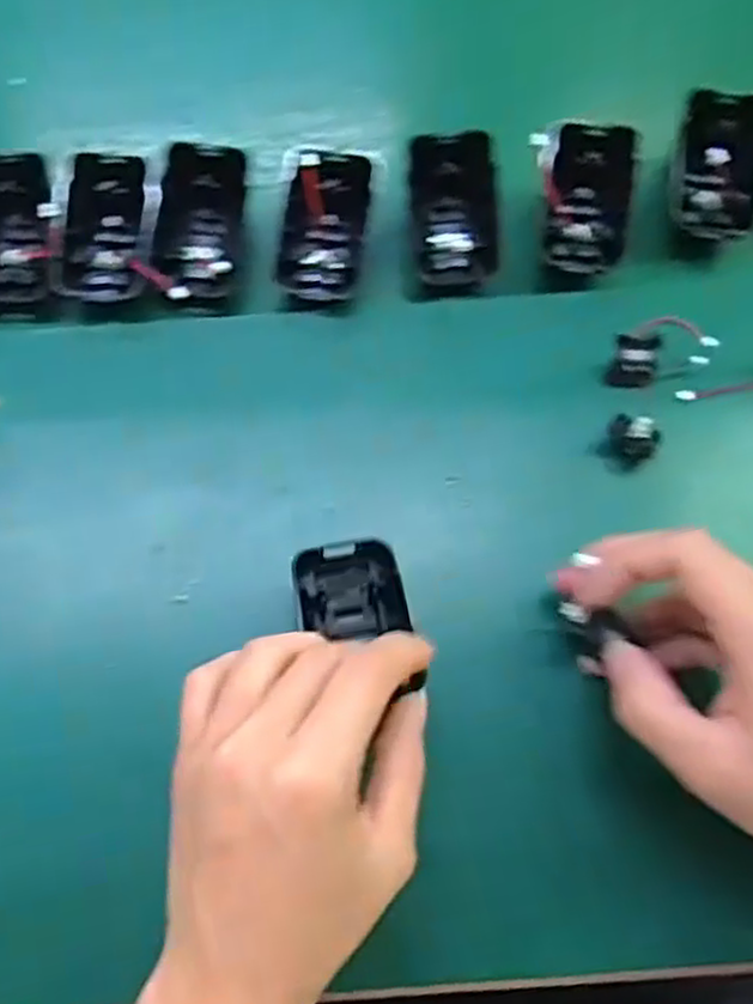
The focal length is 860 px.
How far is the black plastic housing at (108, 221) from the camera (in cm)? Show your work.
Edges: (105, 154), (101, 310)
Real size ≈ 7.6 cm
Size in pixels = sqrt((105 - 101)^2 + (310 - 154)^2) = 156 px
Depth = focal length * real size / size in pixels = 860 * 7.6 / 156 = 41.9 cm
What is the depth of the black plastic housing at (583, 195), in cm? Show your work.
Edges: (592, 125), (579, 287)
Real size ≈ 8.0 cm
Size in pixels = sqrt((592 - 579)^2 + (287 - 125)^2) = 163 px
Depth = focal length * real size / size in pixels = 860 * 8.0 / 163 = 42.2 cm
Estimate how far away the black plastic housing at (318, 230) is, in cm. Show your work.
Edges: (334, 151), (308, 310)
Real size ≈ 7.8 cm
Size in pixels = sqrt((334 - 308)^2 + (310 - 151)^2) = 161 px
Depth = focal length * real size / size in pixels = 860 * 7.8 / 161 = 41.7 cm
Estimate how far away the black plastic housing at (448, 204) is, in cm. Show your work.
Edges: (449, 134), (460, 296)
Real size ≈ 8.0 cm
Size in pixels = sqrt((460 - 449)^2 + (296 - 134)^2) = 162 px
Depth = focal length * real size / size in pixels = 860 * 8.0 / 162 = 42.5 cm
